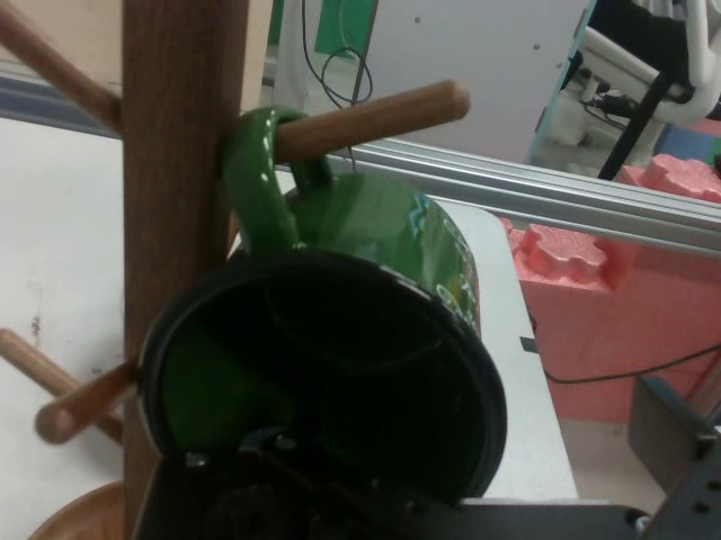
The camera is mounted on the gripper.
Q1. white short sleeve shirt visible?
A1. nope

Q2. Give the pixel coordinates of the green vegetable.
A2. This photo doesn't show any green vegetable.

